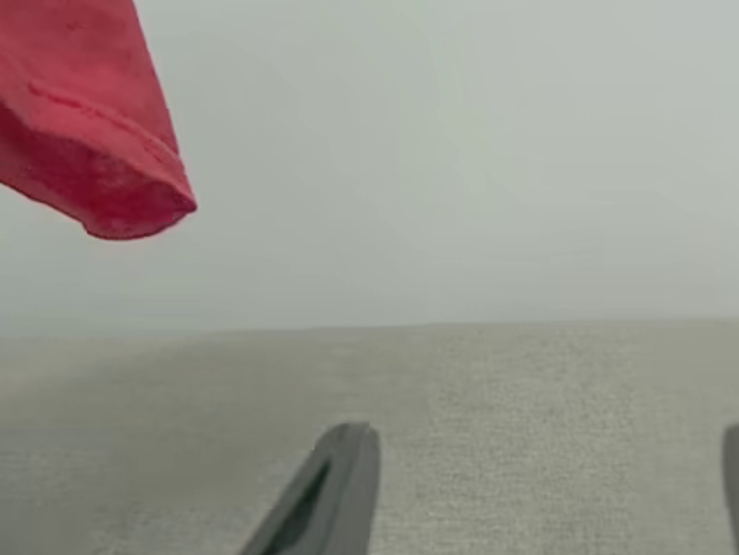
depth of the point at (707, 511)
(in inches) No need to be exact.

About 13 in.

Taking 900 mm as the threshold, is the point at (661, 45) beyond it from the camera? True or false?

False.

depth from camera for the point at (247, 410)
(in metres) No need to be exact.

About 0.43 m.

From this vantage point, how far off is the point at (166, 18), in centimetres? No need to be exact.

About 61 cm.

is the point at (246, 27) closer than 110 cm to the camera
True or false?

True.

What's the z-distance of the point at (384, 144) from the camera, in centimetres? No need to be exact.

About 63 cm.

